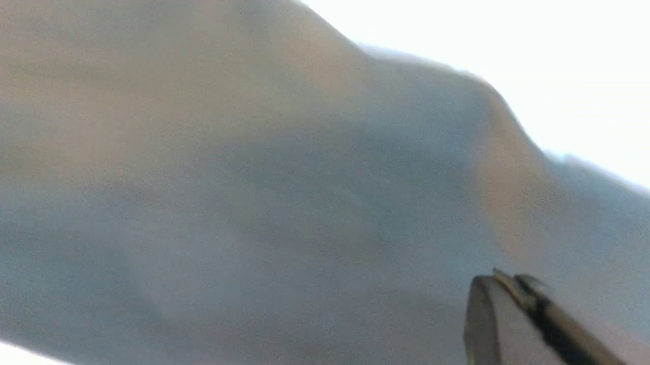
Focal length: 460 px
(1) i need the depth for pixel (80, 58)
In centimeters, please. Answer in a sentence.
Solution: The distance between the lens and pixel (80, 58) is 18.2 cm.
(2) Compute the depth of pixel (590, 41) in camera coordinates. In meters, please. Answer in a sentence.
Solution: Pixel (590, 41) sits 0.166 m from the camera.
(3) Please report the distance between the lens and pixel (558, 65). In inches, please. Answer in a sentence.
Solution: From the viewpoint of this photo, pixel (558, 65) is 6.6 in away.
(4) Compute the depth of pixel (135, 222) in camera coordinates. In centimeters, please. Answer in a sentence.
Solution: Along the camera's viewing axis, pixel (135, 222) is 19.8 cm out.
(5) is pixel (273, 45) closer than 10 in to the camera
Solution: Yes.
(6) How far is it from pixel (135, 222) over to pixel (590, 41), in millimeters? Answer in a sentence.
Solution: A straight line from pixel (135, 222) to pixel (590, 41) would be 192 mm long.
